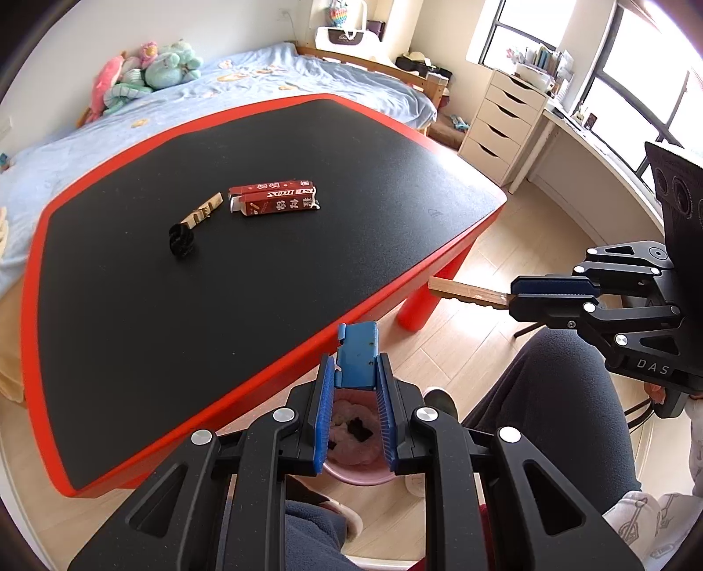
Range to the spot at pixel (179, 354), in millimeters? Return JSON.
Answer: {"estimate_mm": 175}
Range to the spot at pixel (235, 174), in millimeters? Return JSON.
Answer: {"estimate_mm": 298}
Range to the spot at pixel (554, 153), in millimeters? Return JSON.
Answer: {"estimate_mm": 1331}
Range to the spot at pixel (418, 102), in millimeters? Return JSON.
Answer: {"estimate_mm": 787}
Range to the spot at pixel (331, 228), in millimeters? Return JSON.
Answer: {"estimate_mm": 269}
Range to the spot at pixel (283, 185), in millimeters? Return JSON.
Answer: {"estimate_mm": 274}
